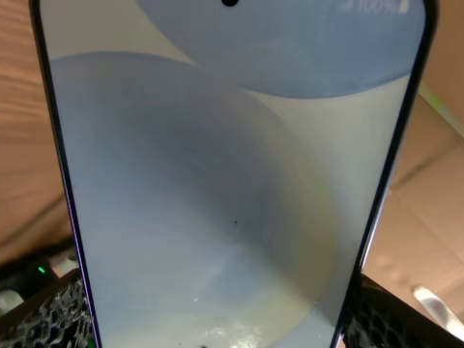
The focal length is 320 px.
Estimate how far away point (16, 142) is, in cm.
29.5
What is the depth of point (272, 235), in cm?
7.5
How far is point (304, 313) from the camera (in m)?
0.08
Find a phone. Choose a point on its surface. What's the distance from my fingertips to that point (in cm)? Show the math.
Where the fingertips would meet: at (219, 285), depth ≈ 9.5 cm
Phone: at (231, 101), depth ≈ 6.3 cm
Ahead = object depth - fingertip depth = 6.3 - 9.5 = -3.2 cm
Right of the fingertips ≈ 0.3 cm
Down from the fingertips ≈ -4.8 cm
Distance = √(ahead² + right² + down²) = √((-3.2)² + 0.3² + (-4.8)²) = 5.8 cm
